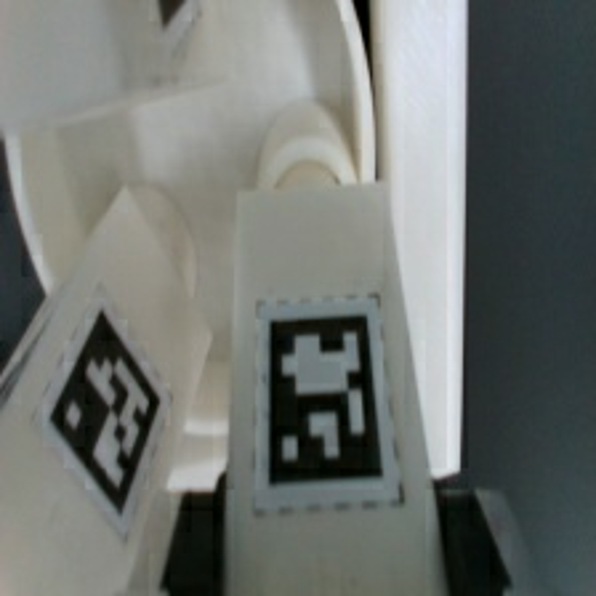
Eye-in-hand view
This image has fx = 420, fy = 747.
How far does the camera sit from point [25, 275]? 16.0 centimetres
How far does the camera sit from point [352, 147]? 12.5 centimetres
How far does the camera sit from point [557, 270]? 15.8 centimetres
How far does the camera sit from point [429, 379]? 13.6 centimetres
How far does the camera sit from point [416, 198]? 11.8 centimetres
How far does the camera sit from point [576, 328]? 16.5 centimetres
